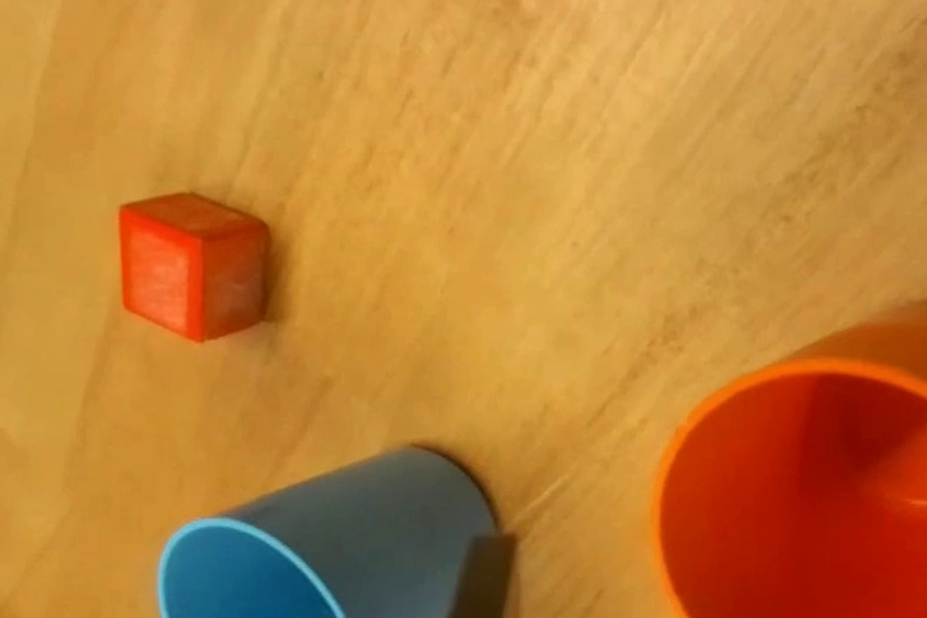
Q1. If this photo were mirrored horizontally, which would appear on the right, the red block at (x=192, y=242) or the blue cup at (x=360, y=594)?
1) the red block 2) the blue cup
A1. 1)

Q2. If the arm must grab whichever item is horizontally nearer the right edge of the image, which does it take, the blue cup at (x=360, y=594) or the red block at (x=192, y=242)?
1) the blue cup 2) the red block
A2. 1)

Q3. Suppose the picture is drawn on a screen starting at its top row. Which shows up first, the orange cup at (x=856, y=487) or the red block at (x=192, y=242)?
1) the red block 2) the orange cup
A3. 1)

Q4. Using screen coordinates where y increases downward, is the dy needed to move a cursor from the orange cup at (x=856, y=487) to the blue cup at (x=360, y=594) negative or positive?
1) negative 2) positive
A4. 2)

